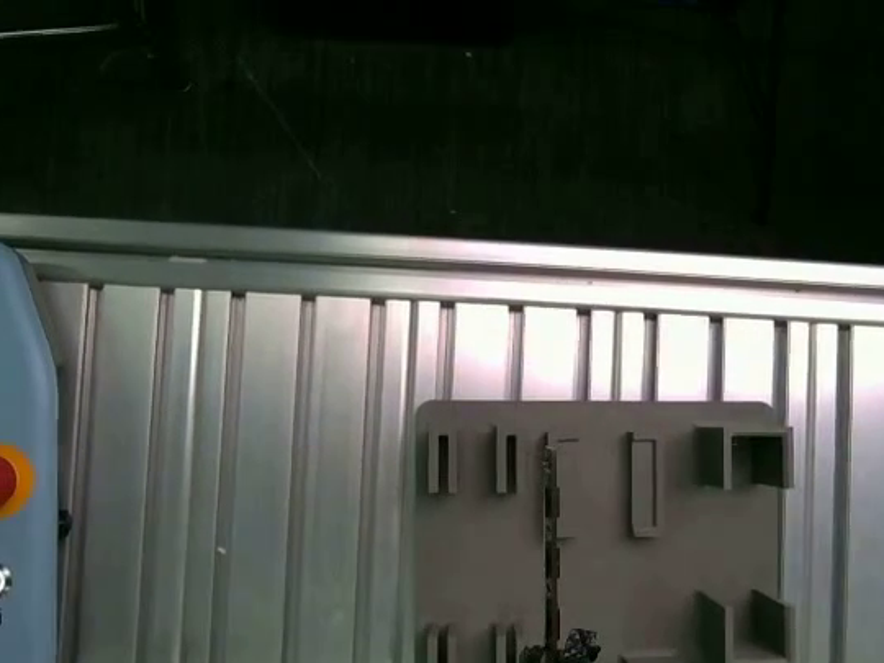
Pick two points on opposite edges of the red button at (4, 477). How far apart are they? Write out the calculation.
True size ≈ 2.3 cm
Endpoints: (4, 459), (4, 506)
Size in pixels = 506 − 459 = 47 px
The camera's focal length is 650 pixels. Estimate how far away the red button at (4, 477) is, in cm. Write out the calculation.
Depth = focal length × true size / size in pixels = 650 × 2.3 / 47 = 31.8 cm
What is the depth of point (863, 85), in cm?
124.6
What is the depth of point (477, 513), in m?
0.363
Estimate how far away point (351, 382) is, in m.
0.367
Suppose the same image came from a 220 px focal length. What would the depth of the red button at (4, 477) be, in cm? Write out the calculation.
Depth = focal length × true size / size in pixels = 220 × 2.3 / 47 = 10.8 cm
